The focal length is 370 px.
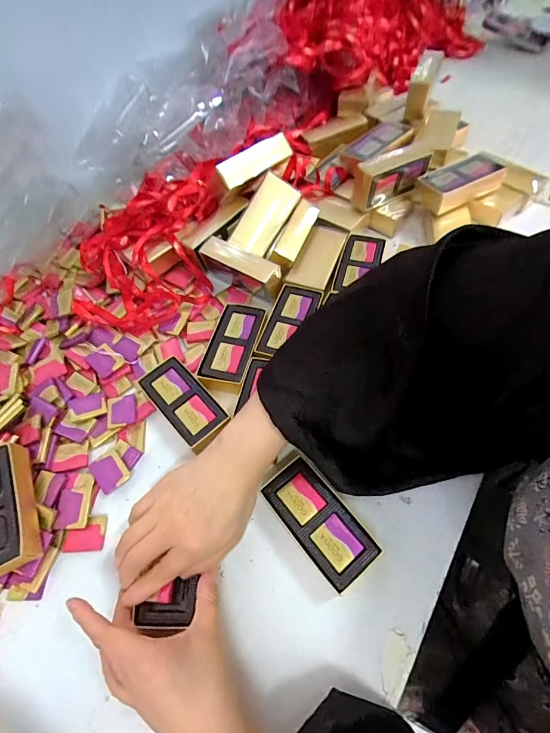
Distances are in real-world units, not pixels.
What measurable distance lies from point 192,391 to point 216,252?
217mm

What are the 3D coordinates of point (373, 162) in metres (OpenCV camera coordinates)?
(0.135, -0.279, 0.510)

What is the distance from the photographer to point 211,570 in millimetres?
322

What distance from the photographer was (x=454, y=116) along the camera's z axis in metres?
0.659

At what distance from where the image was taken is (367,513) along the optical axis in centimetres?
37.0

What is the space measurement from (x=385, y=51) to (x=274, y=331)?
67.1 centimetres

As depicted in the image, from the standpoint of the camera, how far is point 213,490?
0.316 m

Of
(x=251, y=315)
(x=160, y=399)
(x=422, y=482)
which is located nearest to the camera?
(x=422, y=482)

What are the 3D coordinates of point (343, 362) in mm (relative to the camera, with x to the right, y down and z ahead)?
(63, -4, 343)

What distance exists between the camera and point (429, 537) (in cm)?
36.0

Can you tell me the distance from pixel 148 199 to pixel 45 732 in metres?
0.602

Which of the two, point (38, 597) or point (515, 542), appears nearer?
point (515, 542)

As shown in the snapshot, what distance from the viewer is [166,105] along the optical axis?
0.672 m

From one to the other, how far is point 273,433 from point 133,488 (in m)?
0.188

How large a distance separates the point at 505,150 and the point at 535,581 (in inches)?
30.90

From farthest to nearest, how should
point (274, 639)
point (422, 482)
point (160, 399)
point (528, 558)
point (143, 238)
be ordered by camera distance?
point (143, 238), point (160, 399), point (422, 482), point (274, 639), point (528, 558)

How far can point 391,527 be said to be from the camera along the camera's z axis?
1.196ft

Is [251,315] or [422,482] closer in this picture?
[422,482]

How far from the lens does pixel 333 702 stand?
285 millimetres

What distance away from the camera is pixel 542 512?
276mm

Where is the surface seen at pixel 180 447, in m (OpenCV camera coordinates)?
(-0.108, 0.093, 0.425)

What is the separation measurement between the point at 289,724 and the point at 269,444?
0.696 feet

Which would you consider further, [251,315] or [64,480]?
[251,315]
